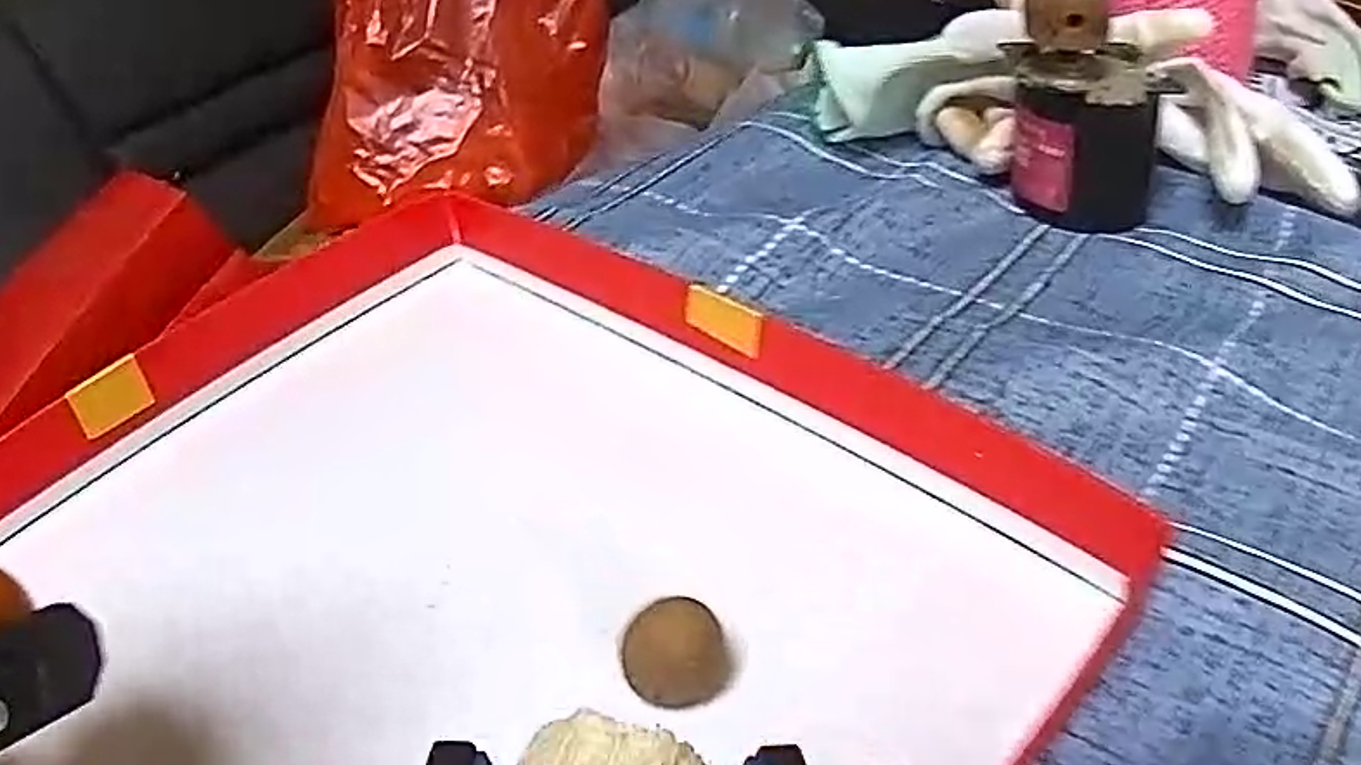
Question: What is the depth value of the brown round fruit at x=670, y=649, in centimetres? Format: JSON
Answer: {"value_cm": 21.1}

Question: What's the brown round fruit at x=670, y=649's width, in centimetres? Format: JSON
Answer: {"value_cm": 2.2}

